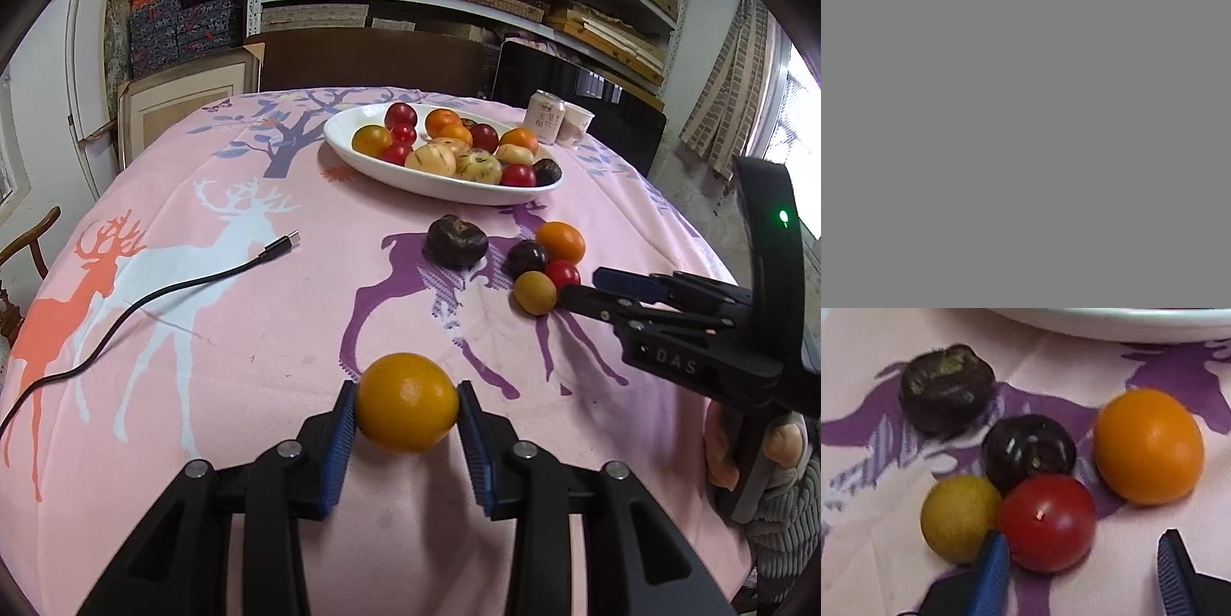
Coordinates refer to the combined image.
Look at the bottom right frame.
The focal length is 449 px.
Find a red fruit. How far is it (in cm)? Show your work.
Pixel: (1047, 522)
Edges: (1028, 478), (1071, 569)
Size in pixels = sqrt((1071 - 1028)^2 + (569 - 478)^2) = 101 px
True size: about 3.0 cm
Distance from the camera = focal length * true size / size in pixels = 449 * 3.0 / 101 = 13.3 cm
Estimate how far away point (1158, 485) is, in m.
0.136
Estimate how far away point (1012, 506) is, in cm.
12.7
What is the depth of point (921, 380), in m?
0.168
